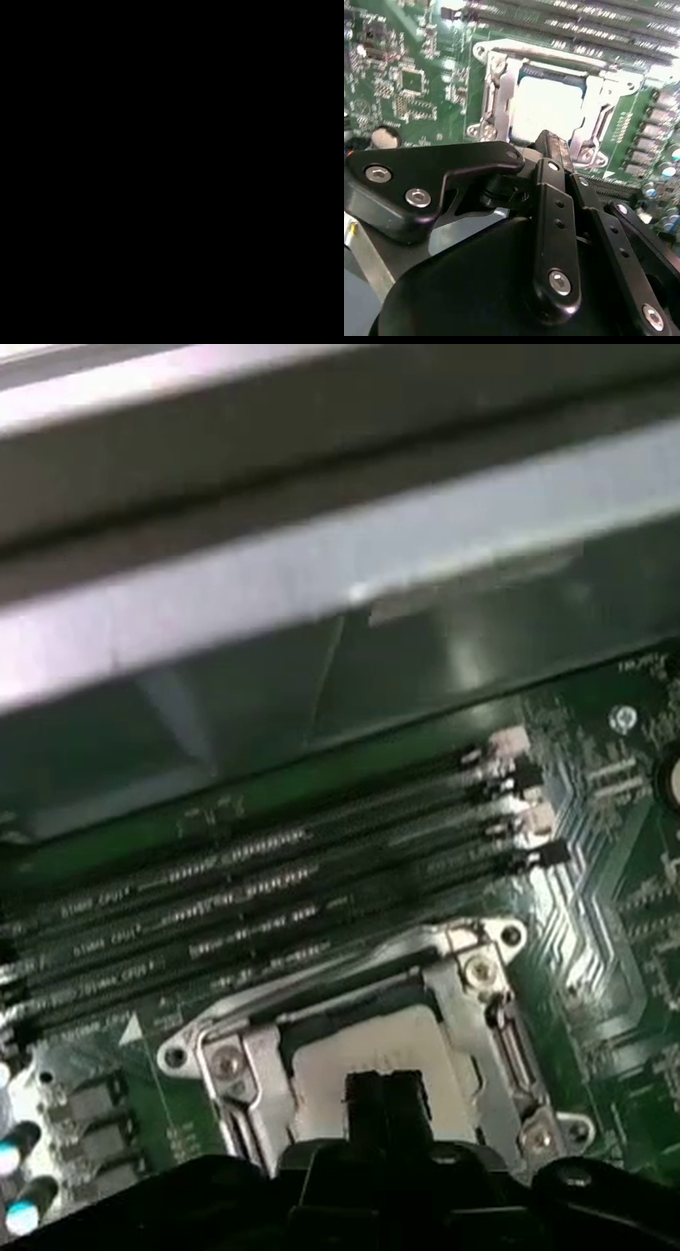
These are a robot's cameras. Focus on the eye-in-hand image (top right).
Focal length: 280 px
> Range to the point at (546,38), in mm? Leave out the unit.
160
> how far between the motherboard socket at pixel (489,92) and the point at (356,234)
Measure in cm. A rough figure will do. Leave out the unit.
13
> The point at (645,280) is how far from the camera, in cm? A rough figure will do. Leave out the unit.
8
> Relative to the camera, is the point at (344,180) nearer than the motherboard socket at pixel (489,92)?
Yes
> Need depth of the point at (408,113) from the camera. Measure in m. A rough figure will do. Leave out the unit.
0.21
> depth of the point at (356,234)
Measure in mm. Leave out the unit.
76
